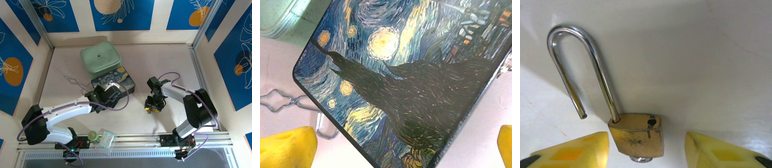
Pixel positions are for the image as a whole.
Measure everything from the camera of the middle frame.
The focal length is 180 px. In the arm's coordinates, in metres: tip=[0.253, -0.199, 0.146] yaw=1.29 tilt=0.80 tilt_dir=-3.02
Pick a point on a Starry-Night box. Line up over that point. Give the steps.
Starry-Night box: at (417, 50)
Spot straight below the gripper: (428, 128)
Error right in the image ≈ -0.006 m
Error up in the image ≈ 0.060 m
Image right, in the arm's axes = (cos(yaw), sin(yaw)) = (cos(1.29), sin(1.29)) = (0.277, 0.961)
Image up, in the arm's axes = (-sin(yaw), cos(yaw)) = (-0.961, 0.277)
Move = error right × image right + error up × image up = -0.006 × (0.277, 0.961) + 0.060 × (-0.961, 0.277) = (-0.059, 0.011) m
Goal = tip + move = (0.253, -0.199) + (-0.059, 0.011) = (0.194, -0.188) m
Distance to move = √((-0.059)² + 0.011²) = 0.060 m
Already lined up (within 0.02 m)? 0.060 ≥ 0.02, so no
